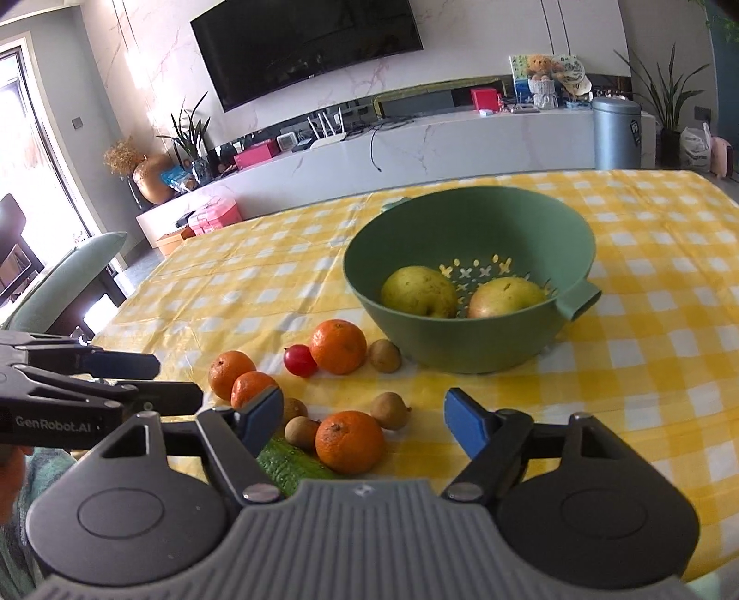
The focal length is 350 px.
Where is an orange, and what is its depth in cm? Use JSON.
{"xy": [350, 442], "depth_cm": 20.1}
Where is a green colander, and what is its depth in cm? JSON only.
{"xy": [469, 277], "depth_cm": 34.2}
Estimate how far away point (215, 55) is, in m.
1.480
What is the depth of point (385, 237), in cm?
31.7
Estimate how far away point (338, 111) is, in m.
1.731
